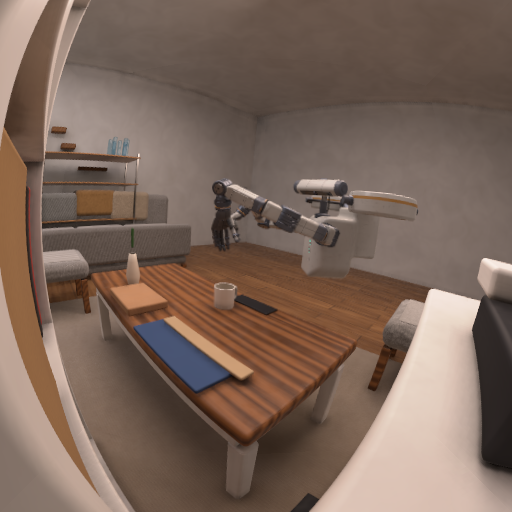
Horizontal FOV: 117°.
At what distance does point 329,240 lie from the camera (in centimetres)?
99.0

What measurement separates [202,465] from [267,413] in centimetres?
46.4

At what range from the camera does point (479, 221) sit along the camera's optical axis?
8.453 ft

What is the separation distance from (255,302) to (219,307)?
0.177 meters

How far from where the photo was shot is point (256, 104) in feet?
14.396

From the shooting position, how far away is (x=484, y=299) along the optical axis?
27.0cm

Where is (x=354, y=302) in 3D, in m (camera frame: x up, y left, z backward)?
(-0.482, -1.022, -2.446)

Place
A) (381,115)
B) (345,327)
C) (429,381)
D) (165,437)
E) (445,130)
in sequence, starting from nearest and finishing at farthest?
1. (429,381)
2. (165,437)
3. (345,327)
4. (445,130)
5. (381,115)

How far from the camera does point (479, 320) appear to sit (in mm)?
263

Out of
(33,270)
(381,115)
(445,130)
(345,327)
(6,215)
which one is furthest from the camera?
(381,115)

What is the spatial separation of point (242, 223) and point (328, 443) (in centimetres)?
501.1

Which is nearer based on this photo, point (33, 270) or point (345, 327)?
point (33, 270)

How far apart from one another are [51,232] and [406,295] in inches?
158.24

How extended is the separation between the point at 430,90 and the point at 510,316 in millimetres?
3975

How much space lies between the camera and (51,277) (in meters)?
1.317

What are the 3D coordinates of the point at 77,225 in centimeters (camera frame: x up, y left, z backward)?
(37.1, 216.9, -251.2)

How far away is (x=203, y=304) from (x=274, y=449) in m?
0.677

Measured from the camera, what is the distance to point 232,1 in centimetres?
152.0

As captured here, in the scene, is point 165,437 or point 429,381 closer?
point 429,381

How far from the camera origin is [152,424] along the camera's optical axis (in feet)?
2.621

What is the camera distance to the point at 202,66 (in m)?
2.908

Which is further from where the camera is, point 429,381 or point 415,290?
point 415,290

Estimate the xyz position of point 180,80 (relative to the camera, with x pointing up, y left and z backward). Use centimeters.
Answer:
(291.7, 125.5, -334.8)
